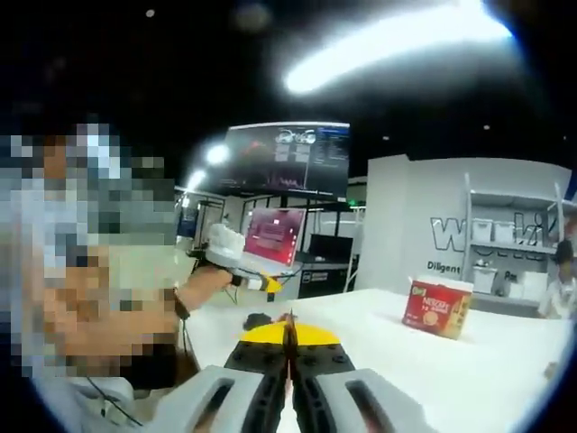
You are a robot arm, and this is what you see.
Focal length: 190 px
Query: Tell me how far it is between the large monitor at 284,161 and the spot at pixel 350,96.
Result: approximately 1.69 m
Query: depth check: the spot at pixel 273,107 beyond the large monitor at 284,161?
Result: yes
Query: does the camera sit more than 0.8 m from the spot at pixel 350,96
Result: yes
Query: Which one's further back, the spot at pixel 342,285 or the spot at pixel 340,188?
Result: the spot at pixel 342,285
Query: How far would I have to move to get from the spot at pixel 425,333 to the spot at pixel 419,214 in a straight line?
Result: approximately 2.49 m
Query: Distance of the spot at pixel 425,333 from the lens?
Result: approximately 0.46 m
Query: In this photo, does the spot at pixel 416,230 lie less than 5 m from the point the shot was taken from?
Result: yes
